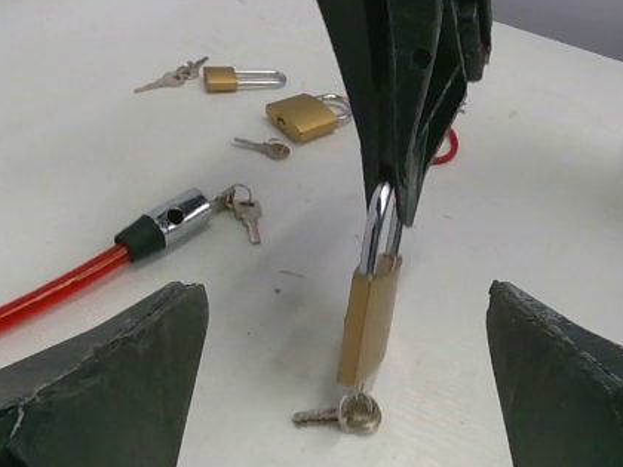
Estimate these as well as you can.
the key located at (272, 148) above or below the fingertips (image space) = above
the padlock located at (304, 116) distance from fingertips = 34 centimeters
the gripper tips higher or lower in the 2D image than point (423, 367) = higher
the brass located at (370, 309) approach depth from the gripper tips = 6 centimeters
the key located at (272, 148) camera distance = 45 centimeters
